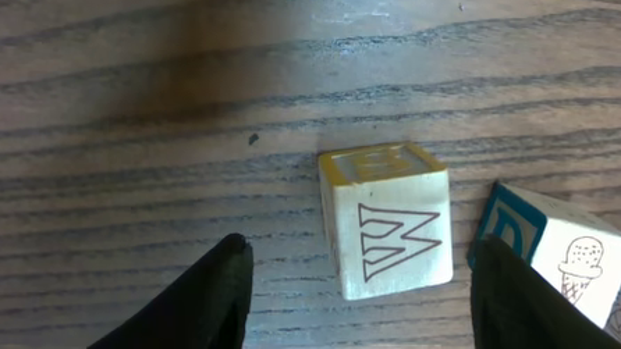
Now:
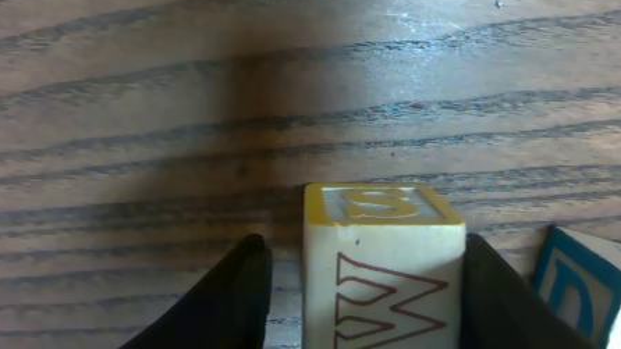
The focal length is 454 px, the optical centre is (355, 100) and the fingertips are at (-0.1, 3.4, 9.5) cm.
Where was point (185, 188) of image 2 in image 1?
[207, 154]
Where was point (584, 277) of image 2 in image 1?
[517, 218]
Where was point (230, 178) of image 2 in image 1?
[244, 146]
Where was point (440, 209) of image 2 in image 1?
[426, 160]
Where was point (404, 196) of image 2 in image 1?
[397, 154]
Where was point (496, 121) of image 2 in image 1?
[456, 101]
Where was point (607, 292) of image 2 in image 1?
[532, 228]
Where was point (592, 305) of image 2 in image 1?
[522, 237]
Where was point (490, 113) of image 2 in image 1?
[452, 94]
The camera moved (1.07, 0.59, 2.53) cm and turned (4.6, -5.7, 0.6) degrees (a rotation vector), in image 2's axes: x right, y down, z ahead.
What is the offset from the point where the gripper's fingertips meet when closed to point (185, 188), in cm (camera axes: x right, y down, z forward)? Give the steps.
Match in image 1: (207, 154)
Lens distortion: small
Without the rotation = (207, 154) rotated by (-4.6, 5.7, -0.6) degrees = (255, 191)
Disparity in x = 255 − 185 = 70 px
Pixels from centre = 255 − 355 = -100 px
Depth = (focal length × move right − pixels from centre × move ahead) ÷ disparity = (454 × 1.07 − (-100) × 2.53) ÷ 70 = (485.78 − (-253)) ÷ 70 = 738.78 ÷ 70 = 10.6 cm
Right of the camera = (x − centre x) × depth ÷ focal length = (185 − 355) × 10.6 ÷ 454 = -4.0 cm
Down from the camera = (y − centre y) × depth ÷ focal length = (188 − 100) × 10.6 ÷ 454 = 2.1 cm
From the fingertips = (right, down, depth) − fingertips = (-4.0, 2.1, 10.6) − (-0.1, 3.4, 9.5) = (-3.9, -1.3, 1.1) cm
Between the fingers? no
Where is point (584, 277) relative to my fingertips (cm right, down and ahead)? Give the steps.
Match in image 1: (517, 218)
Lens distortion: small
Without the rotation = (517, 218) rotated by (-4.6, 5.7, -0.6) degrees = (576, 262)
Disparity in y = 262 − 277 = -15 px
Pixels from centre = 262 − 100 = 162 px
Depth = (focal length × move down − pixels from centre × move ahead) ÷ disparity = (454 × 0.59 − 162 × 2.53) ÷ (-15) = (267.86 − 409.86) ÷ (-15) = -142 ÷ (-15) = 9.5 cm
Right of the camera = (x − centre x) × depth ÷ focal length = (584 − 355) × 9.5 ÷ 454 = 4.8 cm
Down from the camera = (y − centre y) × depth ÷ focal length = (277 − 100) × 9.5 ÷ 454 = 3.7 cm
From the fingertips = (right, down, depth) − fingertips = (4.8, 3.7, 9.5) − (-0.1, 3.4, 9.5) = (4.9, 0.3, 0.0) cm
Between the fingers? maybe
